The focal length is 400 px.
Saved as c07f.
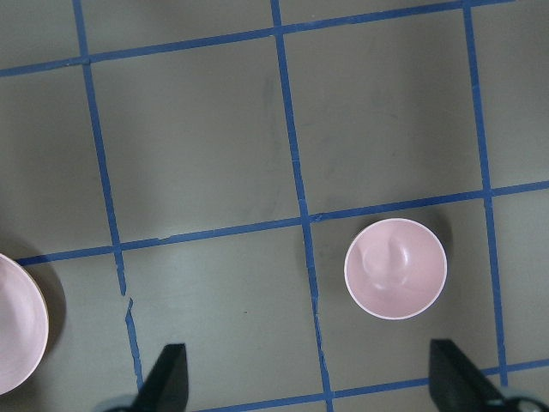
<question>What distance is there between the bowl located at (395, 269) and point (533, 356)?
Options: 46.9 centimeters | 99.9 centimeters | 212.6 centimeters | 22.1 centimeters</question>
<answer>22.1 centimeters</answer>
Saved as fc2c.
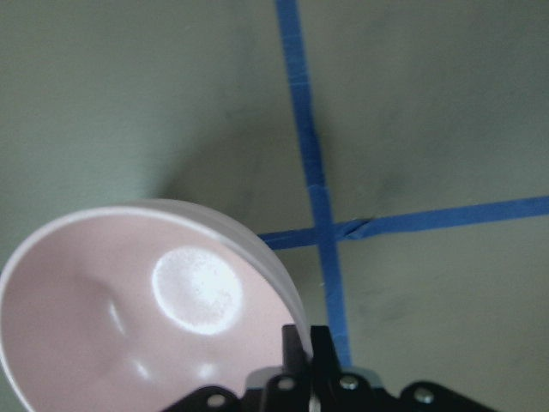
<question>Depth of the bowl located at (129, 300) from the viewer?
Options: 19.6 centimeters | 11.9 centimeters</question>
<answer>19.6 centimeters</answer>
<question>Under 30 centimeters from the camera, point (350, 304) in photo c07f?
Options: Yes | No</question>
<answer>No</answer>
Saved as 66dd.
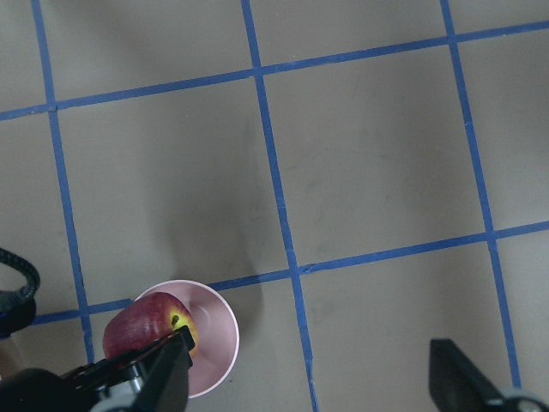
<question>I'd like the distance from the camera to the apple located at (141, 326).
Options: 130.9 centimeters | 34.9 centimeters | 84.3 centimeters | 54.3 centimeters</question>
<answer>34.9 centimeters</answer>
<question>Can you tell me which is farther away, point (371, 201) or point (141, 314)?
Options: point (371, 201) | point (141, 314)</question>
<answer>point (371, 201)</answer>
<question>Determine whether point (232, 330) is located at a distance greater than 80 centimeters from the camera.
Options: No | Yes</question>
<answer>No</answer>
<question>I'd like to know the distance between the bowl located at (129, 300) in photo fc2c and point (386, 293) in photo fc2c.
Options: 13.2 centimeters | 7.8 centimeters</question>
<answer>13.2 centimeters</answer>
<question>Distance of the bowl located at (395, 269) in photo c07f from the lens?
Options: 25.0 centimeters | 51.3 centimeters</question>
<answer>51.3 centimeters</answer>
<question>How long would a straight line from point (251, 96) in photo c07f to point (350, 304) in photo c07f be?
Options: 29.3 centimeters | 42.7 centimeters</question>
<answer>29.3 centimeters</answer>
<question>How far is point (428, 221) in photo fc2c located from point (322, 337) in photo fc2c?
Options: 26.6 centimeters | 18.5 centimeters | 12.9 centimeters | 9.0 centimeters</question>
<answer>9.0 centimeters</answer>
